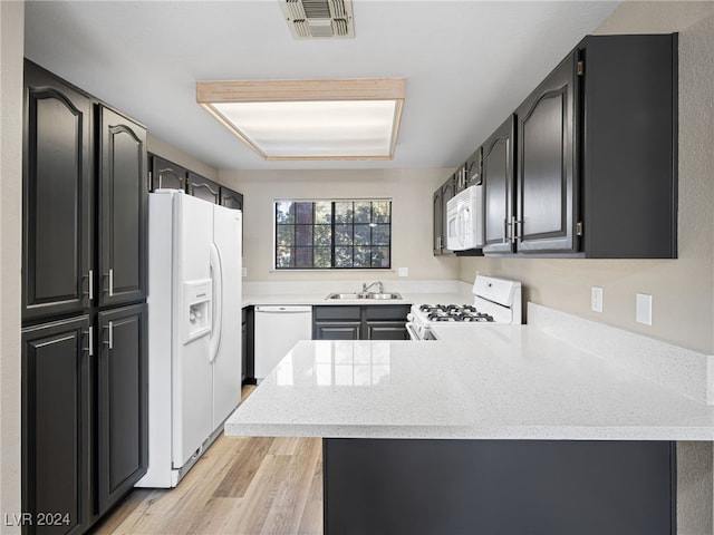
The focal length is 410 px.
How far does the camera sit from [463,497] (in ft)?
3.85

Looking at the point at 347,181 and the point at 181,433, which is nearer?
the point at 181,433

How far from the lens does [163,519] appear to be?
6.77 ft

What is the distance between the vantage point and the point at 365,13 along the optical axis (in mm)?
1671

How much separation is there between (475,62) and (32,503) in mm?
2701

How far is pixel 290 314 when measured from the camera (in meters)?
3.97

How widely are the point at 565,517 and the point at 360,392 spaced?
2.22 ft

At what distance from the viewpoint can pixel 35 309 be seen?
1.51 metres

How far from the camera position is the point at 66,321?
1.69m

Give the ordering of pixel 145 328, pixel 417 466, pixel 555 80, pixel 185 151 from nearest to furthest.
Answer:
pixel 417 466
pixel 555 80
pixel 145 328
pixel 185 151

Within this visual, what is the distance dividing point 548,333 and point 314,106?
76.8 inches

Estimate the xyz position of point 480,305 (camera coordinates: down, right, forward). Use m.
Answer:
(0.31, 0.99, 3.28)

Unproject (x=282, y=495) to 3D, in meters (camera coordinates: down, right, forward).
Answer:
(1.28, -0.42, 2.29)

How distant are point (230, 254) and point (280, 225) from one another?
1.66 m

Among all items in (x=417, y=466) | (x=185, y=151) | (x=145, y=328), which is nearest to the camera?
(x=417, y=466)

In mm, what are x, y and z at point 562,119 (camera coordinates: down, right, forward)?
(-500, 696, 1380)

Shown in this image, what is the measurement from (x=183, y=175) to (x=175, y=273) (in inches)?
44.6

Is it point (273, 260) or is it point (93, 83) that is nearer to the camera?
point (93, 83)

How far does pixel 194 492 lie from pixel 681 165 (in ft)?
8.87

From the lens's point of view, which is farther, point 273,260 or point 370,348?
point 273,260

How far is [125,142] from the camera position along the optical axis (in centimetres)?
208

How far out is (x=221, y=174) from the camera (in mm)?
4633

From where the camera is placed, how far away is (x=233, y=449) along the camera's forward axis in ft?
9.34
